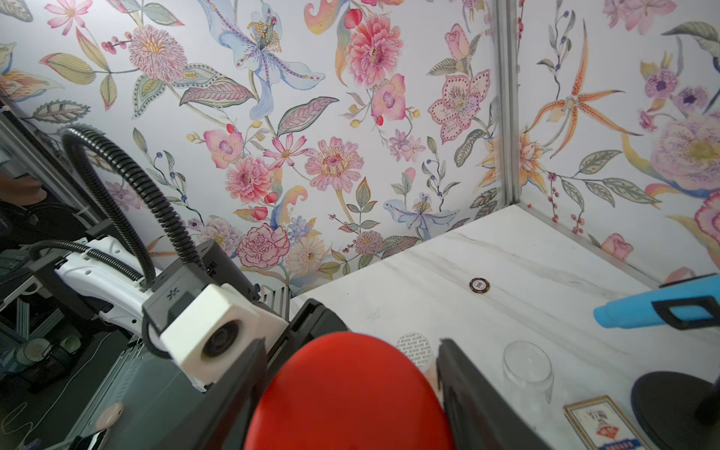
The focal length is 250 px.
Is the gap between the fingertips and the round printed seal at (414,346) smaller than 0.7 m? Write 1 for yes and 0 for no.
1

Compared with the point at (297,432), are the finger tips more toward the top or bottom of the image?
top

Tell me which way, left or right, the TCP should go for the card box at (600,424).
right

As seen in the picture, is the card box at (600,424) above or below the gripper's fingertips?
below

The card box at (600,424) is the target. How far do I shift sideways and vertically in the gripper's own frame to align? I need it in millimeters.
320 mm to the right; 283 mm down

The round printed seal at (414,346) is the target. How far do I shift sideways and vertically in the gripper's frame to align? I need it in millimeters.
94 mm to the right; 249 mm down

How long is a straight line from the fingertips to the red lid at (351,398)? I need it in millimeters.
15 mm

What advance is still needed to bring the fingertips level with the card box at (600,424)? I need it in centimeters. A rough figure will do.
12 cm

